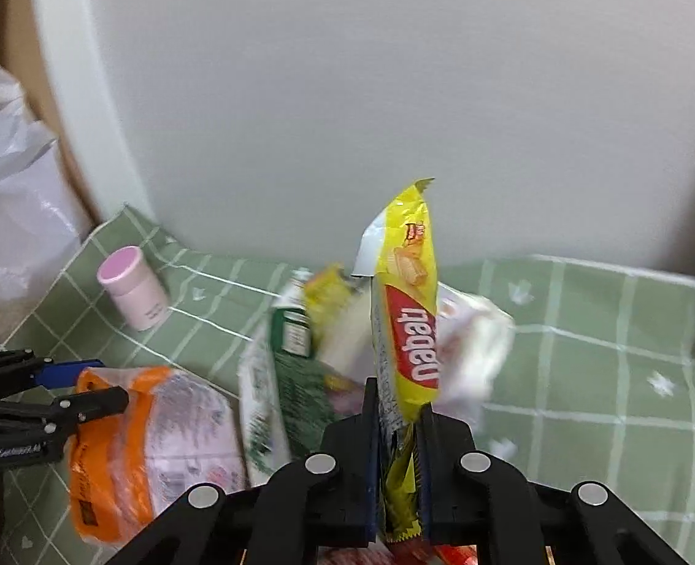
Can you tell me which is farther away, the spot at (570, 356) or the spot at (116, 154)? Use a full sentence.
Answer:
When the spot at (570, 356) and the spot at (116, 154) are compared by camera distance, the farther is the spot at (116, 154).
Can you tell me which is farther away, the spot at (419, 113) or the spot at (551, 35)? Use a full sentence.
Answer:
When the spot at (419, 113) and the spot at (551, 35) are compared by camera distance, the farther is the spot at (419, 113).
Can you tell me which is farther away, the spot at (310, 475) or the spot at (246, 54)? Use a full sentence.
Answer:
When the spot at (310, 475) and the spot at (246, 54) are compared by camera distance, the farther is the spot at (246, 54).
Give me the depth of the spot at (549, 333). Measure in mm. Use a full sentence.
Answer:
As far as I can tell, the spot at (549, 333) is 198 millimetres from the camera.
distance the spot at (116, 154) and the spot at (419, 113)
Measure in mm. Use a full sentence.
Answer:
The distance separating the spot at (116, 154) and the spot at (419, 113) is roughly 331 millimetres.
